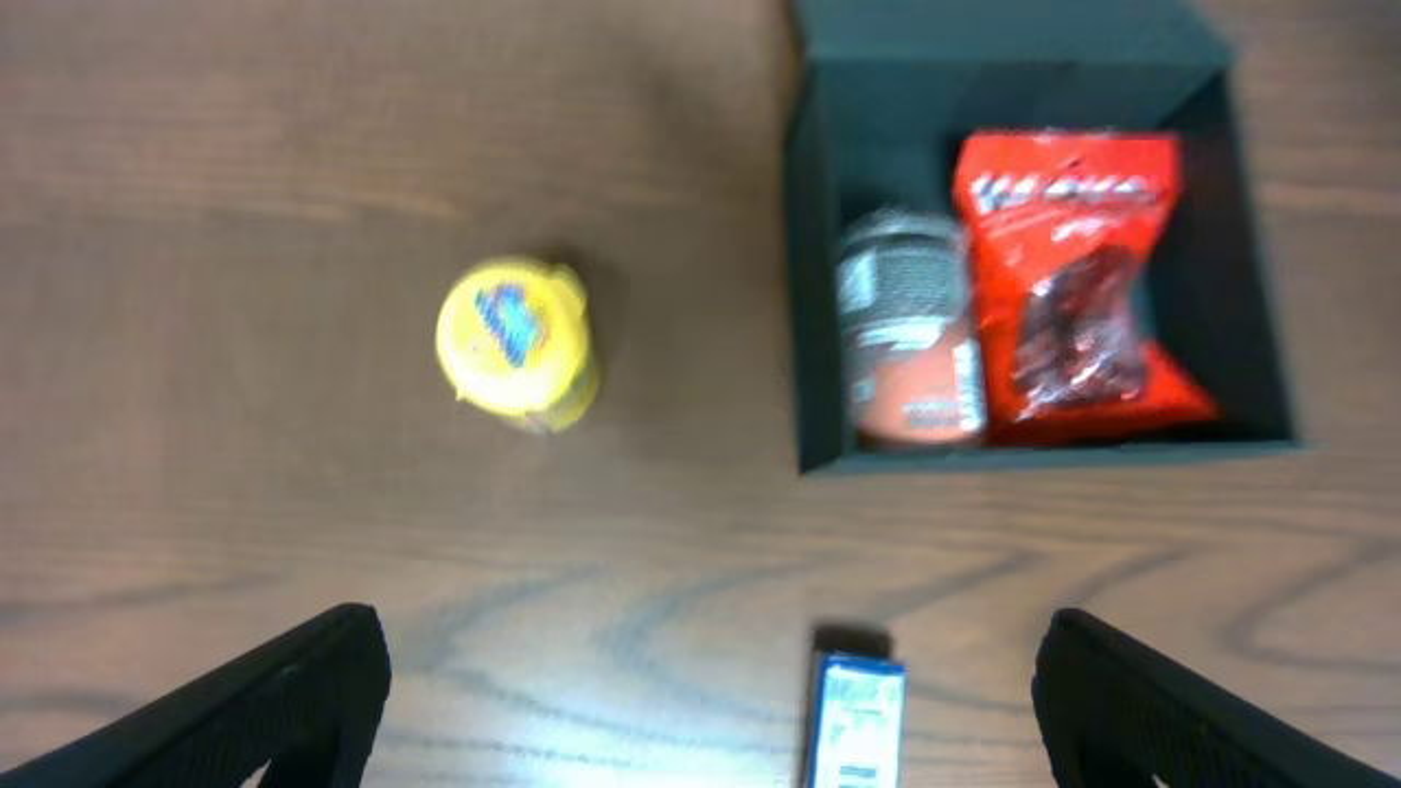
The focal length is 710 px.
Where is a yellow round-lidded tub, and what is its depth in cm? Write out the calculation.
Position in the image: (513, 320)
Edge pixels: (516, 259), (516, 425)
Apparent size = 425 - 259 = 166 px
Real size ≈ 6.5 cm
Depth = focal length · real size / apparent size = 710 · 6.5 / 166 = 27.8 cm
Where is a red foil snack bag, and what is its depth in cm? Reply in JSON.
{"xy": [1062, 195], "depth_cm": 34.9}
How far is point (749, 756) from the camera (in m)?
0.33
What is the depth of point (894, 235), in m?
0.31
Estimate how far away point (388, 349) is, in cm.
35.5
